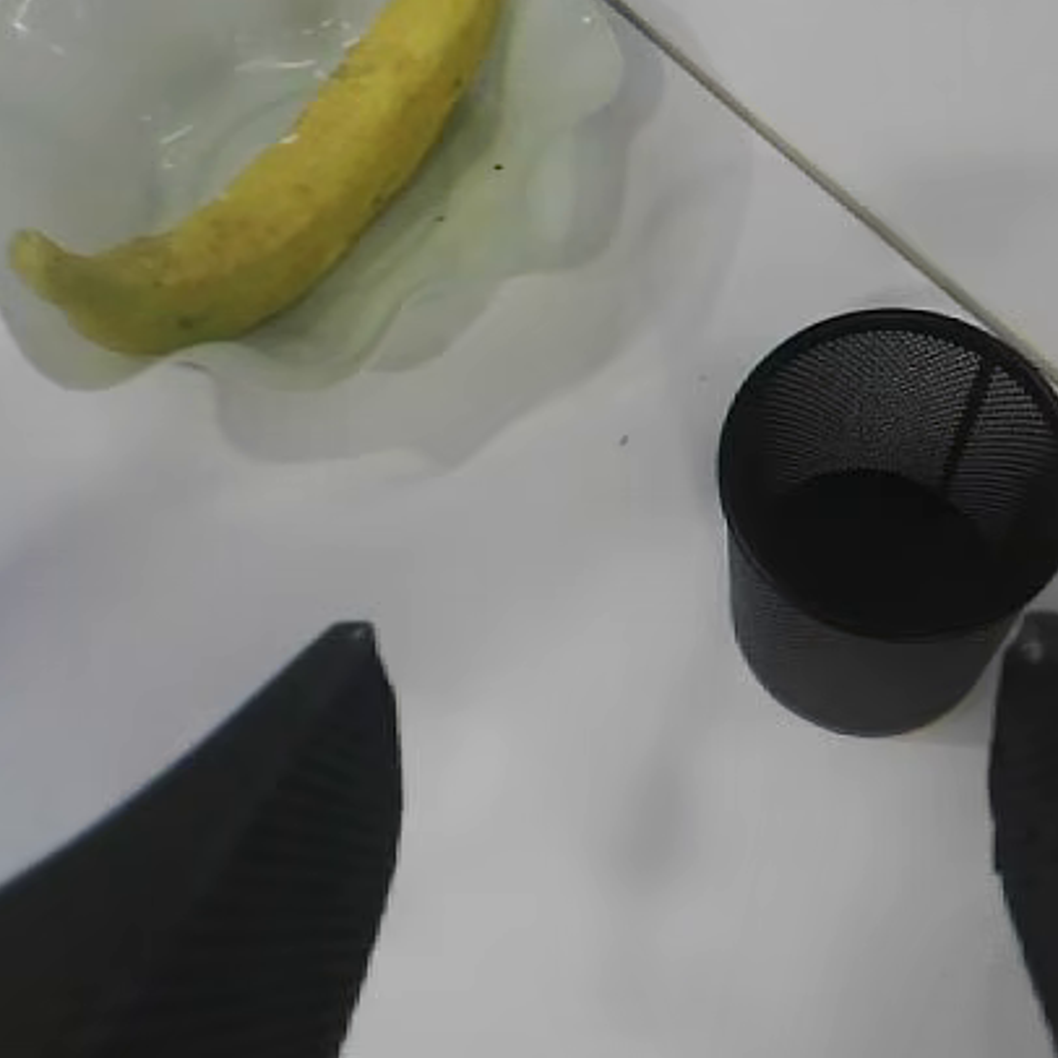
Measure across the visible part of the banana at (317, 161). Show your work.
Actual size ≈ 16.9 cm
Endpoints: (72, 325), (488, 48)
Size in the image = sqrt((488 - 72)^2 + (325 - 48)^2) = 500 px
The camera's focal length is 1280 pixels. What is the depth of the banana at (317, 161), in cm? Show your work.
Depth = focal length * actual size / size in the image = 1280 * 16.9 / 500 = 43.3 cm
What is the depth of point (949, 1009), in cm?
33.5
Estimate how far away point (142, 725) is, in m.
0.378
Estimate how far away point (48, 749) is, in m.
0.376
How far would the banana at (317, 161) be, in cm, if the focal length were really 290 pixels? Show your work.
Depth = focal length * actual size / size in the image = 290 * 16.9 / 500 = 9.8 cm
